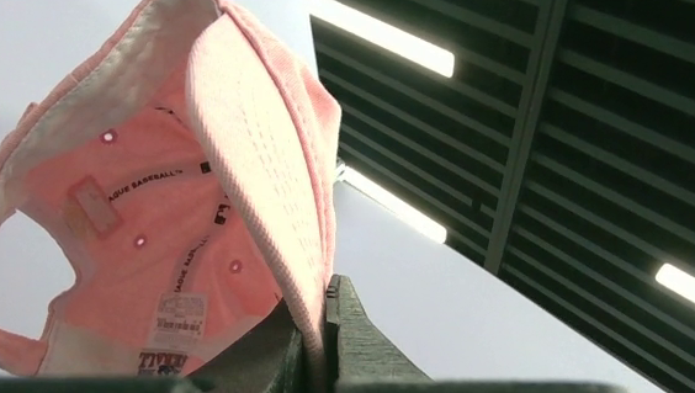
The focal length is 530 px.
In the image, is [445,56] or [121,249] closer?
[121,249]

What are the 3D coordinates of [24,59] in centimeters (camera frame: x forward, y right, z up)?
(43.4, -26.5, 11.2)

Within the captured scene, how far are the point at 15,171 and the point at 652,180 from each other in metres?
1.932

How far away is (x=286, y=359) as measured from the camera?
84mm

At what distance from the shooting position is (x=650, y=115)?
168.5cm

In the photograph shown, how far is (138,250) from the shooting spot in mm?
271

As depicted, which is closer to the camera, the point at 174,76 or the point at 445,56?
the point at 174,76

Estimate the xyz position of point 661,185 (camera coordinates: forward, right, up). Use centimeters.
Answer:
(174.4, 103.6, 3.6)

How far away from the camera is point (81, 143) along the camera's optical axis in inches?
7.95

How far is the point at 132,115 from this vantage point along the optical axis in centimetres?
21.0

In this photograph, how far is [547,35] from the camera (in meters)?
1.673

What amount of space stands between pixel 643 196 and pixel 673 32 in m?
0.613

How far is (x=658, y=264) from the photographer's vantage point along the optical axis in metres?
1.971

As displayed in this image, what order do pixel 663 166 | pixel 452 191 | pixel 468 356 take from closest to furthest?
pixel 468 356, pixel 663 166, pixel 452 191

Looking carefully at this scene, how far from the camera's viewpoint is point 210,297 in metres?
0.282

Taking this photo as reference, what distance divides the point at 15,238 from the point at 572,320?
2.529 m

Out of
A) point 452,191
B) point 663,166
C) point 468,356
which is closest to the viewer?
point 468,356

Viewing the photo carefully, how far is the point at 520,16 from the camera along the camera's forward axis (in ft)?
5.864

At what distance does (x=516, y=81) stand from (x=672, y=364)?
141.0 cm

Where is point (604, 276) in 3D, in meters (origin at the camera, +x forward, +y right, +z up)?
(2.214, 1.082, -0.338)

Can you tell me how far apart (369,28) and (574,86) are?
90.2 cm

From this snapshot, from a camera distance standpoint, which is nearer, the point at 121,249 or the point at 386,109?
the point at 121,249

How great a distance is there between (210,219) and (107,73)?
107mm
